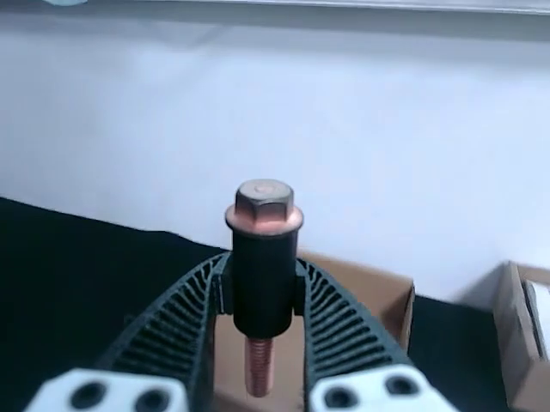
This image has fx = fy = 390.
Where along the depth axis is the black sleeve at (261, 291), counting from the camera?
Around 11.1 centimetres
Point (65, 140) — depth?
Around 43.7 centimetres
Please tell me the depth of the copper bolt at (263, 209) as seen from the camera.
Around 10.2 centimetres
